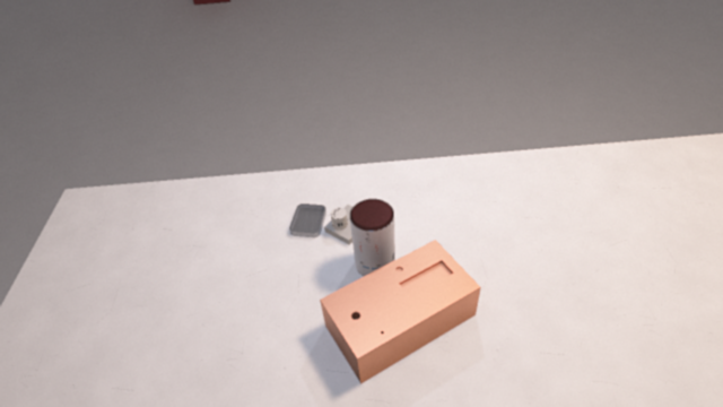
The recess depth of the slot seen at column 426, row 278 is 0.006 m.
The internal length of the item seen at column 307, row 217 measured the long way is 0.063 m.
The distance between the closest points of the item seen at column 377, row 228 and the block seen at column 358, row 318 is 0.025 m.
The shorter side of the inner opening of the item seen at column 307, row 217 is 0.048 m.
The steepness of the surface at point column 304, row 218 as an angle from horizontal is 0°.
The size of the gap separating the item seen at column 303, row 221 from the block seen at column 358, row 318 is 0.164 m.
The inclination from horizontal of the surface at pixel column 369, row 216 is 0°.
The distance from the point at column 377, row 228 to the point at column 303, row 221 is 0.220 m.
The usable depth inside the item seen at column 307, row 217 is 0.008 m.
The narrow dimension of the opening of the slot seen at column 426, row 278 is 0.028 m.
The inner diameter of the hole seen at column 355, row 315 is 0.013 m.
